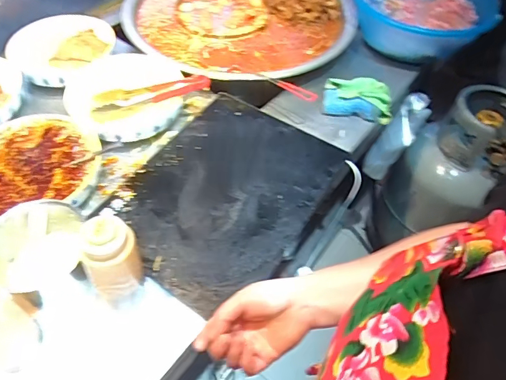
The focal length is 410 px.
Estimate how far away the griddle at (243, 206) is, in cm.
71.5
